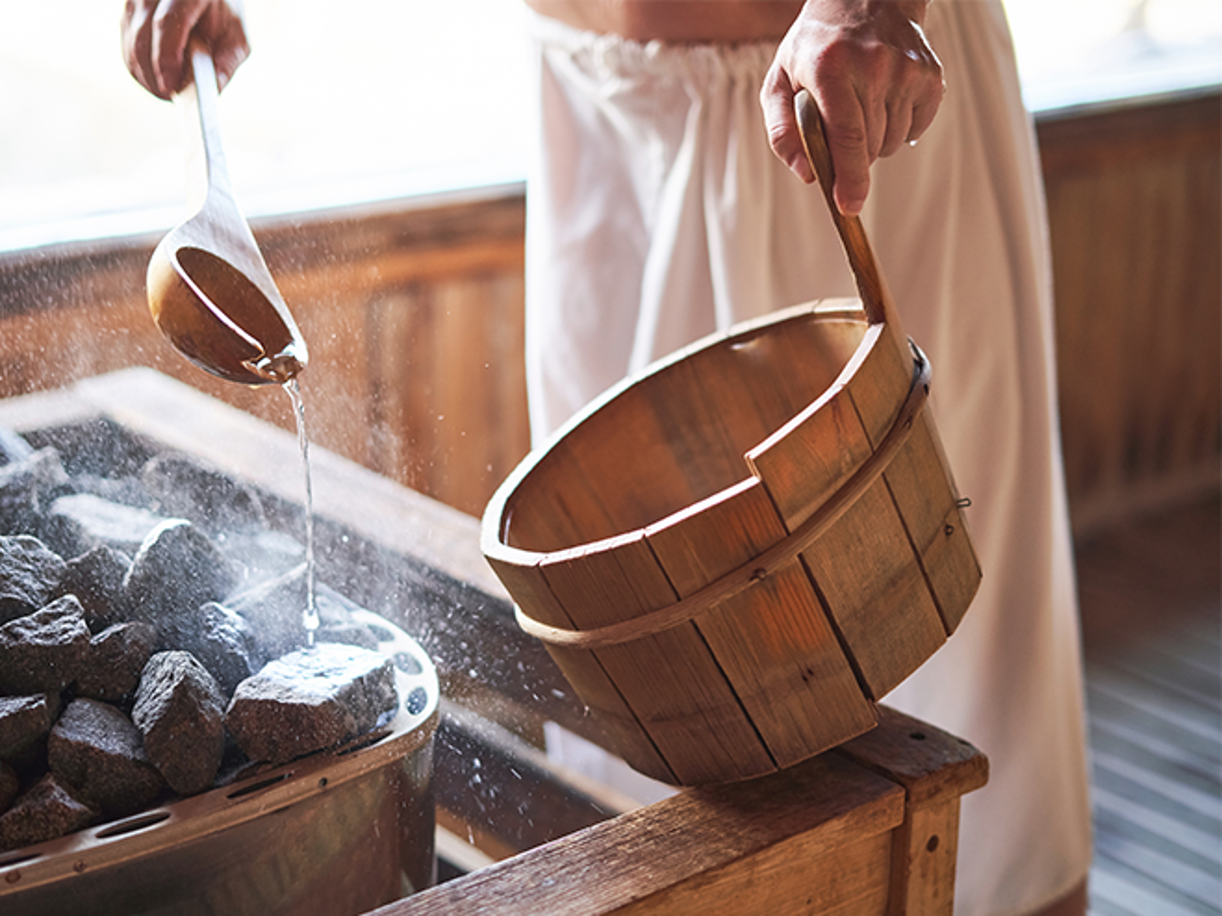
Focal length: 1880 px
1. Relative to the grey rough rock located at (312, 701), how far back does pixel (740, 50) sit? Answer in cm. Use a full sentence.
From the camera, pixel (740, 50) is more distant than the grey rough rock located at (312, 701) by 41 centimeters.
2. The grey rough rock located at (312, 701) to the wooden bucket located at (750, 540), how far? Answer in cm. Use a full sentence.
Measured point to point, the grey rough rock located at (312, 701) and the wooden bucket located at (750, 540) are 28 centimeters apart.
3. the depth at the wooden bucket? Answer in cm. Use a full sentence.
In this image, the depth of the wooden bucket is roughly 100 centimeters.
4. Given pixel (612, 78) and the wooden ladle, return the one farther from the camera. Use a full sentence.
Between the wooden ladle and pixel (612, 78), the one that lies farther from the camera is pixel (612, 78).
5. Is distance camera to pixel (955, 251) smaller than 300 centimeters? Return a boolean.
True
6. How far would I have to move to get from pixel (955, 251) to the wooden ladle located at (221, 266) in a straight line? Answer in cm. Use a full sentence.
The estimated distance from the wooden ladle located at (221, 266) to pixel (955, 251) is 63 centimeters.
